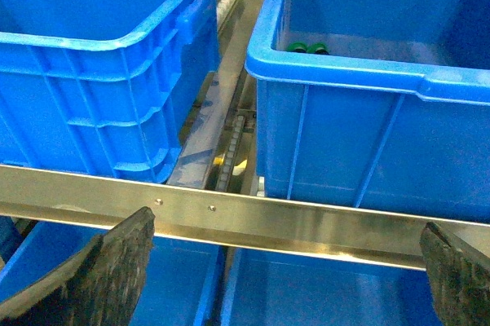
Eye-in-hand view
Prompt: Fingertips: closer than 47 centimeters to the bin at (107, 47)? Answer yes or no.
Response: Yes.

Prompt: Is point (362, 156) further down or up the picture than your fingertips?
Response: Up.

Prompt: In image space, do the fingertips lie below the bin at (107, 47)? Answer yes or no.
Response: Yes.

